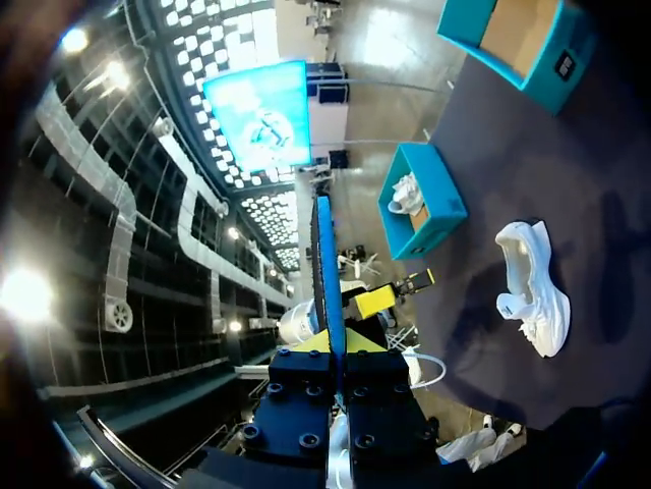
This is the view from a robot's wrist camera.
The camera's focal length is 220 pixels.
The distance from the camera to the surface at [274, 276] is 301.8 inches.
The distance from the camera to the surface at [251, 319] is 276.2 inches.
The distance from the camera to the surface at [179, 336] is 160.1 inches.
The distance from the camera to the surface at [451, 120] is 20.5 inches.
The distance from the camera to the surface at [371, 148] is 142.3 inches.
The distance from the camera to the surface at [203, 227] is 229.2 inches.
